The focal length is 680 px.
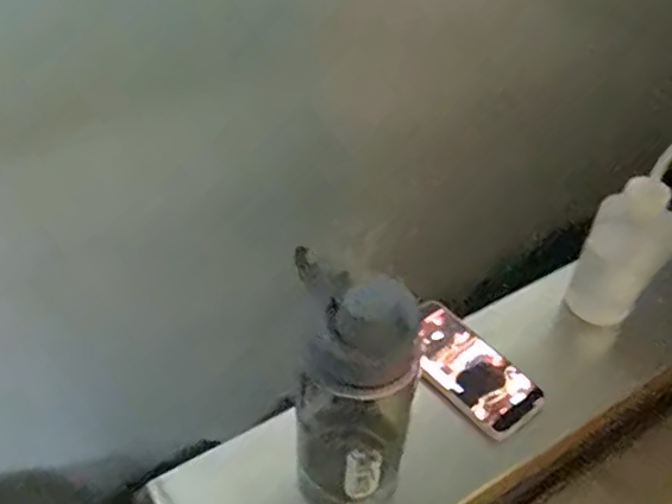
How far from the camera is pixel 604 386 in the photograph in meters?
0.78

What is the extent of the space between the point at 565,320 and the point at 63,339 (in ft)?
3.54

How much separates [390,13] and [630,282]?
555 millimetres

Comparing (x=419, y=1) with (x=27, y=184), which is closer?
(x=419, y=1)

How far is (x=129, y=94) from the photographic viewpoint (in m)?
1.08

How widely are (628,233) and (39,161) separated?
978 mm

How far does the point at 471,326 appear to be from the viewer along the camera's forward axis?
0.76 metres

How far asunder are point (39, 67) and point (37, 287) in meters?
0.47

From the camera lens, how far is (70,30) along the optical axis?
1.01 m

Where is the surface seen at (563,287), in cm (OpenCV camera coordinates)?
(27.2, 4.2, 81.7)

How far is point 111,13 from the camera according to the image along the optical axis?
998mm

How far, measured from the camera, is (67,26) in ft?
3.29

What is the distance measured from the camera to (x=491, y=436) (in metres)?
0.65

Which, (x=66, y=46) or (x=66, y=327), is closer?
(x=66, y=46)

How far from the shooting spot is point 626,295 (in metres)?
0.73

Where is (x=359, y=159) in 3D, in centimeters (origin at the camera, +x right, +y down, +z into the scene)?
(4.2, -16.1, 119.5)

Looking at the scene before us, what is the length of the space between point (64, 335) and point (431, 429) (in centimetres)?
89.5

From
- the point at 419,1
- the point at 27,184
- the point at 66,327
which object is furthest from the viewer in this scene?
the point at 66,327

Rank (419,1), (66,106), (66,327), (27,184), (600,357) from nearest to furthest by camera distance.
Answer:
1. (600,357)
2. (419,1)
3. (66,106)
4. (27,184)
5. (66,327)

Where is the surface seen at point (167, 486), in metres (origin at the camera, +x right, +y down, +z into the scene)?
(-0.152, 0.212, 0.614)

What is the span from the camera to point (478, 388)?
68.3 centimetres

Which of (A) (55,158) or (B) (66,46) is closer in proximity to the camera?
(B) (66,46)

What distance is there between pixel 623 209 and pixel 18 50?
2.831 feet
